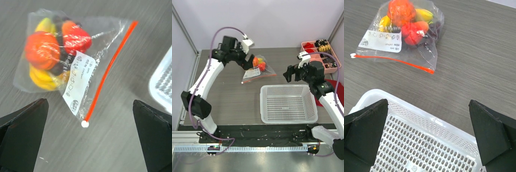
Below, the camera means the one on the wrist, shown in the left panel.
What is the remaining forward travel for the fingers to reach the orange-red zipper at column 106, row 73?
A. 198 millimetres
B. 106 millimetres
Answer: A
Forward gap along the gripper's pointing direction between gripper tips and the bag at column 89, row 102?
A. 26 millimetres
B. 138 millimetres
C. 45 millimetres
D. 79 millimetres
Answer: B
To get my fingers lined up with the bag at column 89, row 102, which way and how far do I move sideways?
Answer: 6 millimetres to the left
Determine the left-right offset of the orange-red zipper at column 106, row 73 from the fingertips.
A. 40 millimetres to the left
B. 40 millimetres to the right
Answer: B
